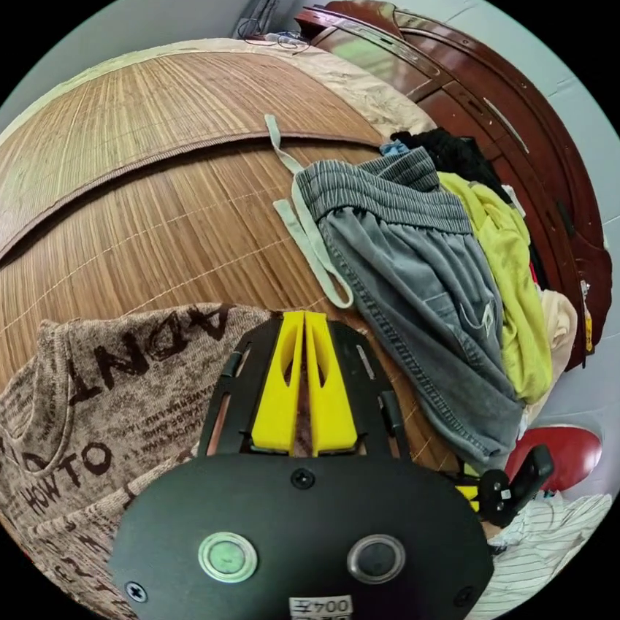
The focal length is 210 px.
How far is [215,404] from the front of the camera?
0.068m

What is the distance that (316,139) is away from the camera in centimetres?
27.2

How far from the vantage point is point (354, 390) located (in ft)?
0.251

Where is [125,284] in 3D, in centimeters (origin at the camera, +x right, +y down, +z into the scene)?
(-14.9, -2.3, 12.6)

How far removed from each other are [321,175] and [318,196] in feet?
0.075

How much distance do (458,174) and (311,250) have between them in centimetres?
42.3

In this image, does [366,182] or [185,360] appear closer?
[185,360]

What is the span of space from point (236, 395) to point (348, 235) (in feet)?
0.515

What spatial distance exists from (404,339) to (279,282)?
0.135 m

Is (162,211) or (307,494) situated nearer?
(307,494)

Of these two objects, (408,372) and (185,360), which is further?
(408,372)

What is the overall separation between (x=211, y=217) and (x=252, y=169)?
87mm

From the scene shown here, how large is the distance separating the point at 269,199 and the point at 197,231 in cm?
8.6

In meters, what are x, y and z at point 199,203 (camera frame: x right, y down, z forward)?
(-0.107, -0.105, 0.169)

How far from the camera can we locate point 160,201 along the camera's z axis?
152 mm

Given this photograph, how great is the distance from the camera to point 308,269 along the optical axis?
204 mm

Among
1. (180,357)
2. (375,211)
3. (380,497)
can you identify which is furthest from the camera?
(375,211)

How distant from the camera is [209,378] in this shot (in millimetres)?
136

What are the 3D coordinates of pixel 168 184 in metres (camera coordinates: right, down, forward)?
(-0.144, -0.130, 0.158)

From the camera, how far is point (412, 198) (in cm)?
21.5

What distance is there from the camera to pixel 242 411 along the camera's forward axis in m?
0.066

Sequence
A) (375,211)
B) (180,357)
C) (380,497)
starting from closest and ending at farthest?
(380,497)
(180,357)
(375,211)

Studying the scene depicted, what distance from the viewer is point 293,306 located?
0.189 m
